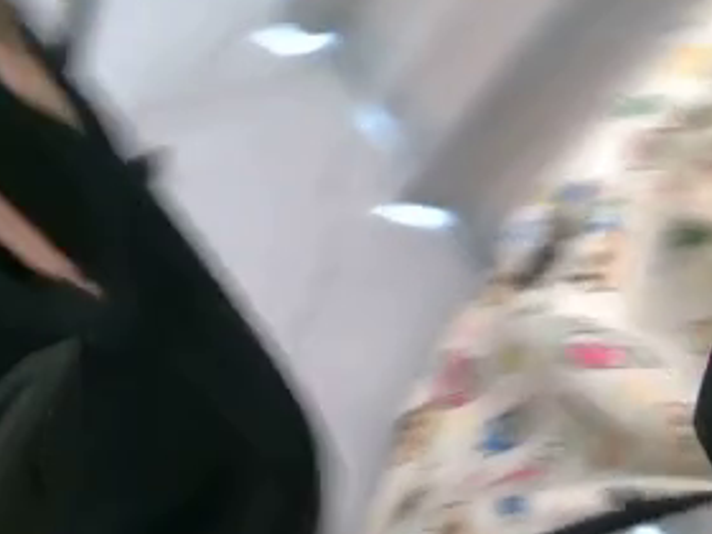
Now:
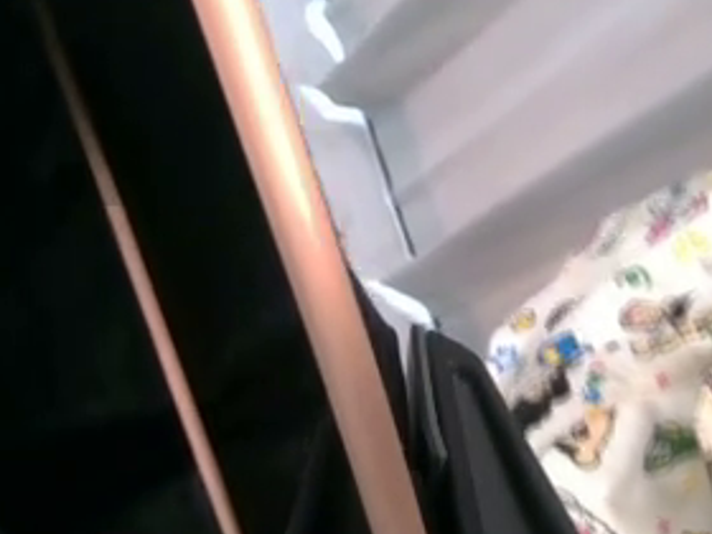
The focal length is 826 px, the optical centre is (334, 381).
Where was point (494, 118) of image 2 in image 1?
[459, 1]
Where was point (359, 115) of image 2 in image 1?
[325, 41]
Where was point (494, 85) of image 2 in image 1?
out of view
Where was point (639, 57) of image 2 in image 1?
out of view
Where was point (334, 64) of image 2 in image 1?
out of view
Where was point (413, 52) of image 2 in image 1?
out of view
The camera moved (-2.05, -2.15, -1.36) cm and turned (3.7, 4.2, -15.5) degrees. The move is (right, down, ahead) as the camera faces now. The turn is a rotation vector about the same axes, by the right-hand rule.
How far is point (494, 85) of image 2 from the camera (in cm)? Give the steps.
Same point in image 1: out of view, so can't triangulate
Depth ≈ 139.3 cm
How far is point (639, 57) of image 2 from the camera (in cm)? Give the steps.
Same point in image 1: out of view, so can't triangulate
Depth ≈ 117.4 cm
